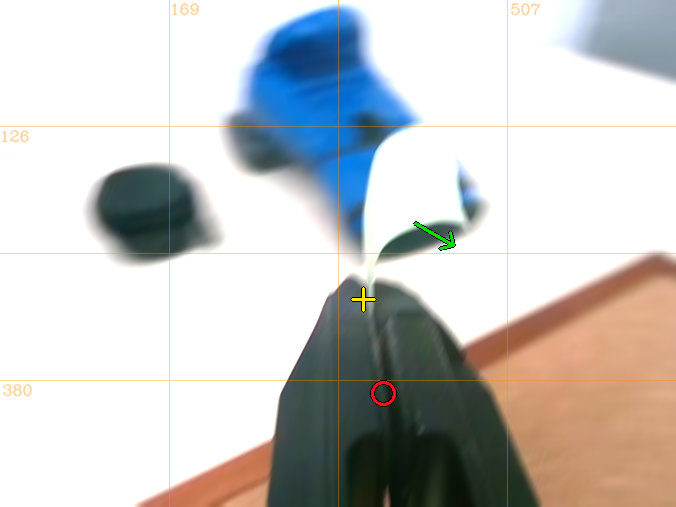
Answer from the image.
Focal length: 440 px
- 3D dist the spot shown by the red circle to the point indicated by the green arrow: 30.7 centimetres
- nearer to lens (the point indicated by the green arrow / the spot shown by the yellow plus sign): The spot shown by the yellow plus sign
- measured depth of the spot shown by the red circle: 6.2 centimetres
